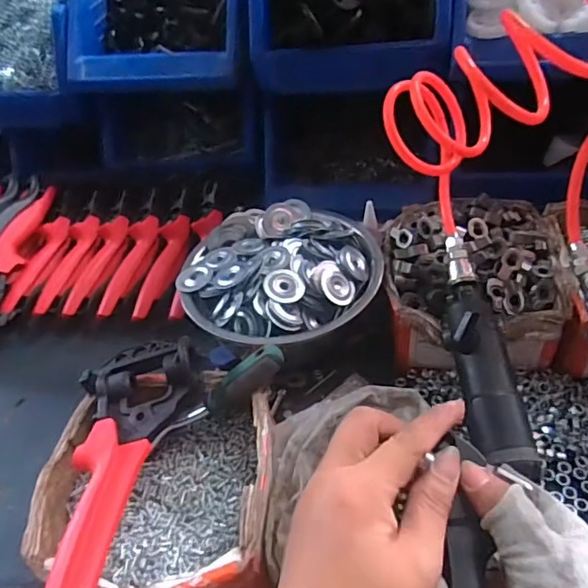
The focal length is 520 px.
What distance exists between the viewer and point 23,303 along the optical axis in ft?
1.881

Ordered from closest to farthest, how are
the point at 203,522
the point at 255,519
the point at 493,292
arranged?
the point at 255,519, the point at 203,522, the point at 493,292

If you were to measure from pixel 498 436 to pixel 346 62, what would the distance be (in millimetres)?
392

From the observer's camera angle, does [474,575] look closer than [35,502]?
Yes

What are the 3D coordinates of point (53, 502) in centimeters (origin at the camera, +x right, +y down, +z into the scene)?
(-16.3, 14.2, 35.3)

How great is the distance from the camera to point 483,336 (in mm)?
382

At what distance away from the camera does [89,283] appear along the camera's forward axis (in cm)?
56.8

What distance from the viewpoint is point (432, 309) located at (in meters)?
0.440

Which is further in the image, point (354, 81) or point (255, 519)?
point (354, 81)

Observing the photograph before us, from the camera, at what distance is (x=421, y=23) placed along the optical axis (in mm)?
506

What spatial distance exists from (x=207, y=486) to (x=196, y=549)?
0.157 feet

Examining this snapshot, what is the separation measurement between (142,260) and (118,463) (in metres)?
0.295

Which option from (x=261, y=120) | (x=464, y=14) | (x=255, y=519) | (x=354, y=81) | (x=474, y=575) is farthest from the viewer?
(x=261, y=120)

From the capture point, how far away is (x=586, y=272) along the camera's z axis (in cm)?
40.4

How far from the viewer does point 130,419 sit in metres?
0.365

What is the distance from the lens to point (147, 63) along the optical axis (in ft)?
1.926

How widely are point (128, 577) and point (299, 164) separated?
0.503m

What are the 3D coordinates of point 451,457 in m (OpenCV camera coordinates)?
(0.083, 0.086, 0.274)

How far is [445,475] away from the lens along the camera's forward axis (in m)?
0.269

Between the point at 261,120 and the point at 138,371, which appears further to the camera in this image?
the point at 261,120

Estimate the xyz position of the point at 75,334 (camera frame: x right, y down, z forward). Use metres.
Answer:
(-0.232, 0.042, 0.552)

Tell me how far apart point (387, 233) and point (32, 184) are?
436 mm
